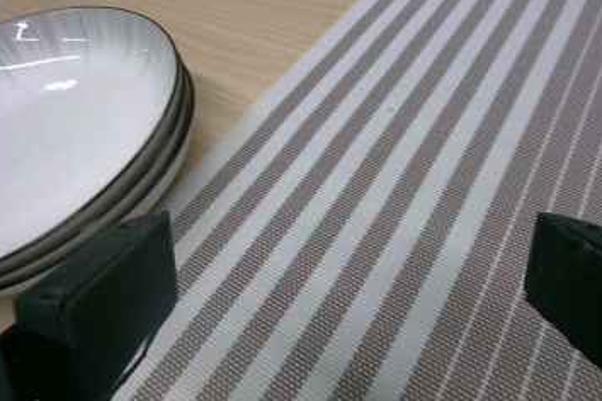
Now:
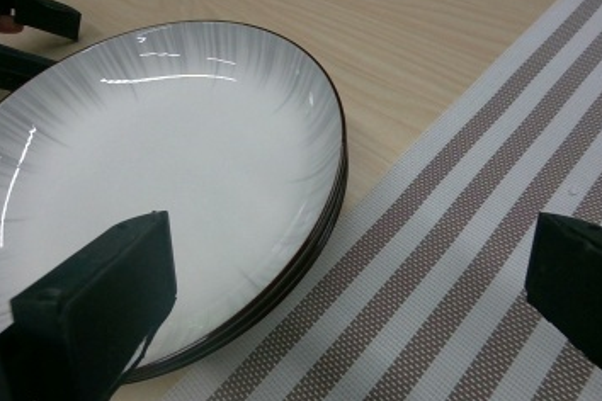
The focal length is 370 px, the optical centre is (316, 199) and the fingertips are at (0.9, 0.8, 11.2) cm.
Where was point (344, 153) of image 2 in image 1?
[191, 103]
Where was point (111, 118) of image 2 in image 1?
out of view
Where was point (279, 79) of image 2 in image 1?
[138, 52]
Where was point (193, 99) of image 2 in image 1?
[68, 79]
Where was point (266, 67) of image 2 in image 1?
[127, 43]
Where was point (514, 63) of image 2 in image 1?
[350, 22]
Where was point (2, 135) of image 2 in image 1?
out of view
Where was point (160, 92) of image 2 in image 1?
[36, 76]
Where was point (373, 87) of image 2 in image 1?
[234, 55]
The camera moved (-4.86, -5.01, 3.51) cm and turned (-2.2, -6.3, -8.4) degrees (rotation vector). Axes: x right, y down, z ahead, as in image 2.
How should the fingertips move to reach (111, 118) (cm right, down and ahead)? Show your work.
Match in image 1: out of view, so can't triangulate
Estimated depth ≈ 21.9 cm
Right of the camera = (x − centre x) × depth ÷ focal length = (111 − 316) × 21.9 ÷ 370 = -12.1 cm
Down from the camera = (y − centre y) × depth ÷ focal length = (118 − 199) × 21.9 ÷ 370 = -4.8 cm
Offset = (right, down, depth) − fingertips = (-12.1, -4.8, 21.9) − (0.9, 0.8, 11.2) = (-13.0, -5.6, 10.7) cm
Would closing now pinch that exact spot? no
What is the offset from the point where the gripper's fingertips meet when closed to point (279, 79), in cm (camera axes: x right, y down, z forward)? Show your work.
Match in image 1: (138, 52)
Lens distortion: small
Without the rotation = (138, 52) rotated by (2.2, 6.3, 8.4) degrees = (206, 21)
Shift in x = 206 − 279 = -73 px
Pixels from centre = 206 − 316 = -110 px
Depth = (focal length × move right − pixels from centre × move ahead) ÷ shift = (370 × (-4.86) − (-110) × 3.51) ÷ (-73) = (-1798.2 − (-386.1)) ÷ (-73) = -1412.1 ÷ (-73) = 19.3 cm
Right of the camera = (x − centre x) × depth ÷ focal length = (279 − 316) × 19.3 ÷ 370 = -1.9 cm
Down from the camera = (y − centre y) × depth ÷ focal length = (79 − 199) × 19.3 ÷ 370 = -6.3 cm
Offset = (right, down, depth) − fingertips = (-1.9, -6.3, 19.3) − (0.9, 0.8, 11.2) = (-2.8, -7.1, 8.1) cm
Would closing now pinch that exact spot? no
